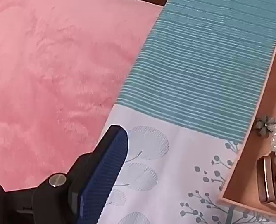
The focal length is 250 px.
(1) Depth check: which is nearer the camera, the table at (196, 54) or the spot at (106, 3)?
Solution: The table at (196, 54).
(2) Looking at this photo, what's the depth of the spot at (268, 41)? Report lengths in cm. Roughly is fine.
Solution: 27 cm.
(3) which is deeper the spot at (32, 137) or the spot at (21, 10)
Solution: The spot at (21, 10).
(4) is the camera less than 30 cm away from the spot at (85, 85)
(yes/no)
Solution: No.
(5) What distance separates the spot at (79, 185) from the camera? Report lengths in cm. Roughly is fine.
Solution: 8 cm.
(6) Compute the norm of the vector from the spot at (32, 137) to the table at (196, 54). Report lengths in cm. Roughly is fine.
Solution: 32 cm.
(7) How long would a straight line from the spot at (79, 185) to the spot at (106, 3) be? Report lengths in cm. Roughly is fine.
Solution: 52 cm.
